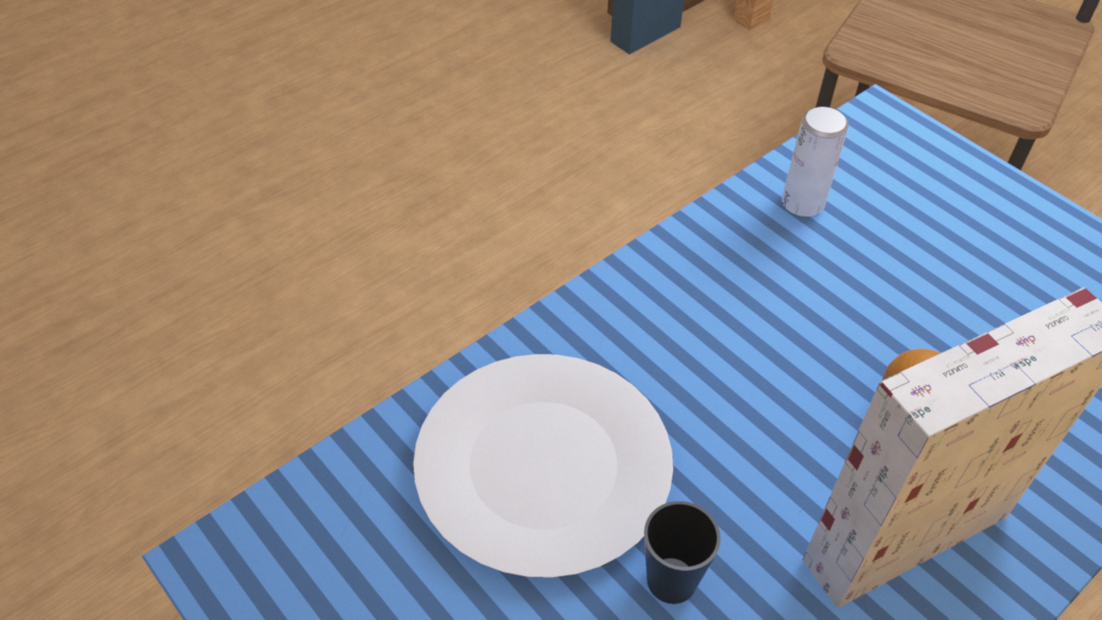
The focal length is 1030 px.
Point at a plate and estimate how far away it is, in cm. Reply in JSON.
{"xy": [542, 465], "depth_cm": 103.1}
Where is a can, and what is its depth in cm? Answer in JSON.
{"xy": [814, 161], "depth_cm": 119.5}
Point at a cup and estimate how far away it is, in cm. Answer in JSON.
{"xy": [678, 546], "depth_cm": 95.3}
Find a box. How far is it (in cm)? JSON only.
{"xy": [955, 444], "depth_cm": 76.5}
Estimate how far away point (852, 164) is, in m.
1.331
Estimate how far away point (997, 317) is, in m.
1.168
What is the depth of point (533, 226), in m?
2.331
